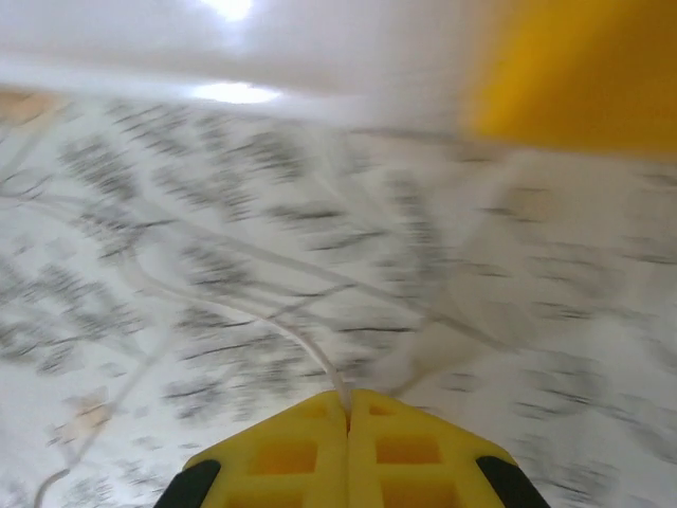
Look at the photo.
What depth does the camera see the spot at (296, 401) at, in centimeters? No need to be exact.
Seen from the camera, the spot at (296, 401) lies at a depth of 10 centimeters.

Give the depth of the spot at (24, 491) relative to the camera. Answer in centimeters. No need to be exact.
In camera coordinates, the spot at (24, 491) has a depth of 13 centimeters.

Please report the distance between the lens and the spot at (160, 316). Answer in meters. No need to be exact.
The spot at (160, 316) lies at roughly 0.11 meters from the camera.

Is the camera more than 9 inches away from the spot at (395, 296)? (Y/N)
N

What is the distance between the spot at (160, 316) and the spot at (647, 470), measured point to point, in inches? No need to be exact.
The straight-line distance between the spot at (160, 316) and the spot at (647, 470) is 5 inches.

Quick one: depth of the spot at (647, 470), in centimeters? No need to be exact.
Measured from the camera, the spot at (647, 470) is 9 centimeters away.

